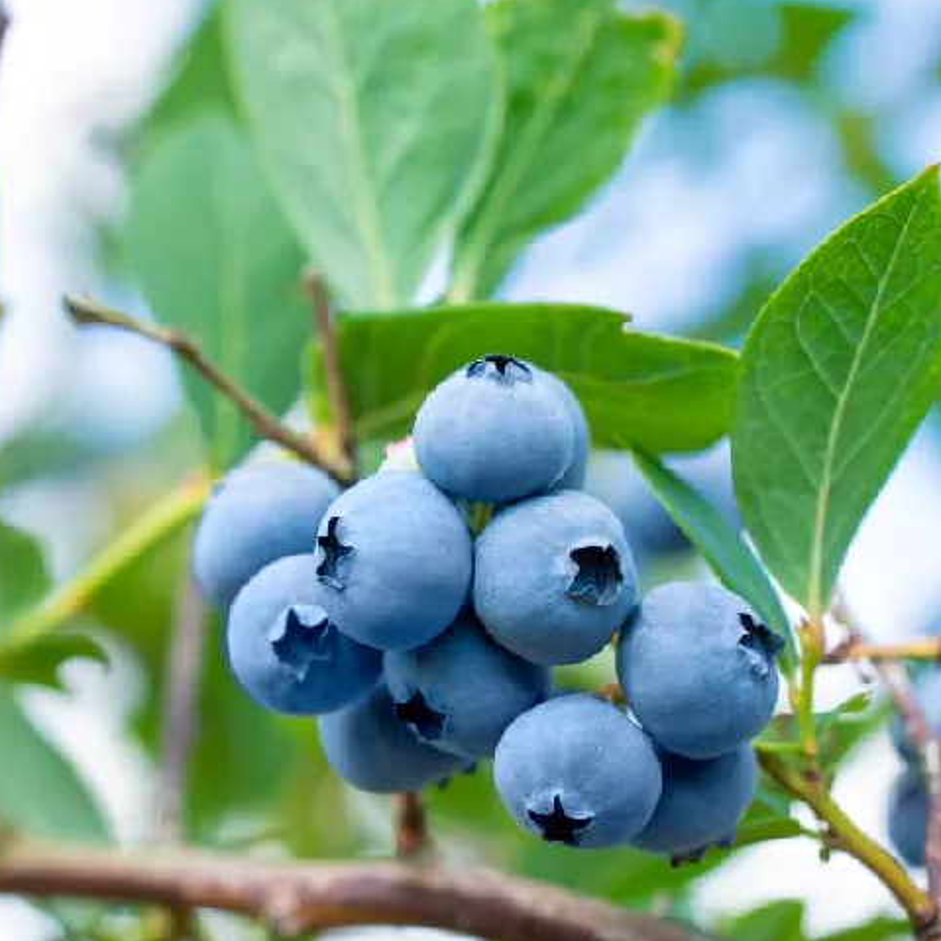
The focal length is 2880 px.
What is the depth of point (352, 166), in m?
0.304
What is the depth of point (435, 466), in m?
0.237
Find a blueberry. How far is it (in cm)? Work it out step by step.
Location: (393, 560)
Endpoints: (387, 472), (401, 647)
Span in the image = √((401 − 387)² + (647 − 472)²) = 176 px
Actual span ≈ 1.4 cm
Distance = focal length × actual span ÷ span in the image = 2880 × 1.4 ÷ 176 = 22.9 cm
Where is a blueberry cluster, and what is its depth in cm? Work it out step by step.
Location: (494, 625)
Endpoints: (222, 484), (753, 767)
Span in the image = √((753 − 222)² + (767 − 484)²) = 602 px
Actual span ≈ 4.9 cm
Distance = focal length × actual span ÷ span in the image = 2880 × 4.9 ÷ 602 = 23.4 cm
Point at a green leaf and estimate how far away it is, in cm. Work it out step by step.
Location: (841, 384)
Endpoints: (771, 572), (932, 167)
Span in the image = √((932 − 771)² + (572 − 167)²) = 436 px
Actual span ≈ 3.8 cm
Distance = focal length × actual span ÷ span in the image = 2880 × 3.8 ÷ 436 = 25.1 cm
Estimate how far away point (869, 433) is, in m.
0.254
